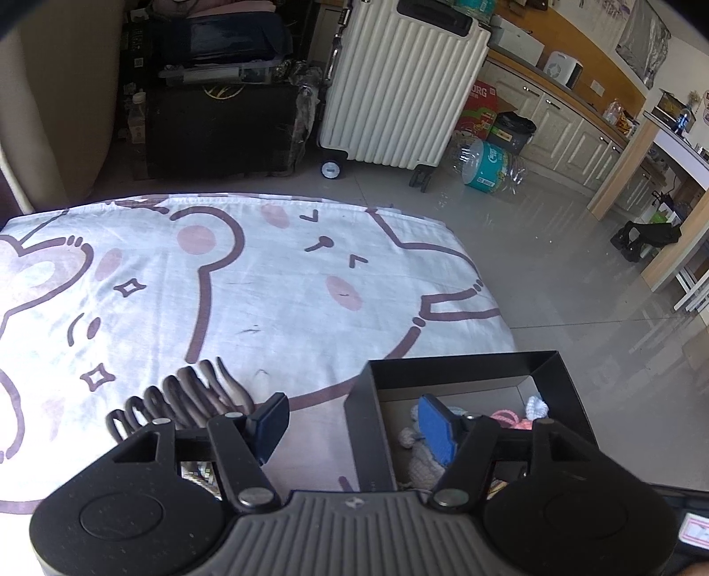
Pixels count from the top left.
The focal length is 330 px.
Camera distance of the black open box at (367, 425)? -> Approx. 8.2 inches
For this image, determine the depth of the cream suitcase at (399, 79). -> Approx. 24.5 inches
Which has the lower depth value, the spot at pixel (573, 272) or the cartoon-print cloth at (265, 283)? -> The cartoon-print cloth at (265, 283)
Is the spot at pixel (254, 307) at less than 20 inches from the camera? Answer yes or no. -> Yes
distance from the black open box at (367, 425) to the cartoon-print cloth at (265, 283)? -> Approx. 7.2 inches
